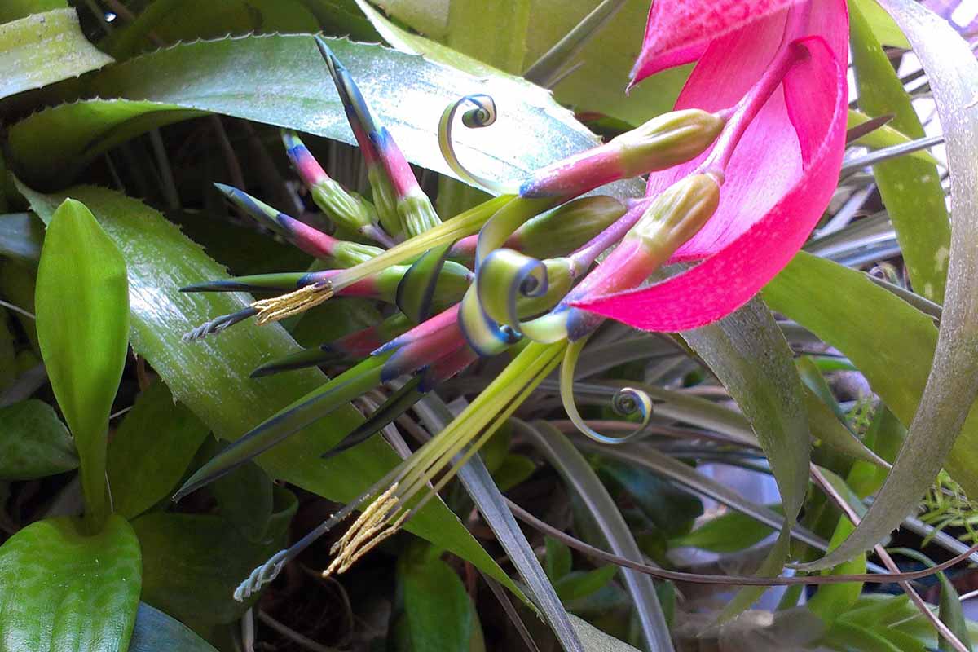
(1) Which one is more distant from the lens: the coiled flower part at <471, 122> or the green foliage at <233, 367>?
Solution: green foliage
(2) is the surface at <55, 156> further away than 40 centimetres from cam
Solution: no
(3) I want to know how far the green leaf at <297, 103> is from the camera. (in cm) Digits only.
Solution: 22.3
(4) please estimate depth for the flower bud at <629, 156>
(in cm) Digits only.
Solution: 16.3
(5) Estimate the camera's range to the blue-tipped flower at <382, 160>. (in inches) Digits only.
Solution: 7.6
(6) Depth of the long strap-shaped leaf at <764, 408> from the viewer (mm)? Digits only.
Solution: 199
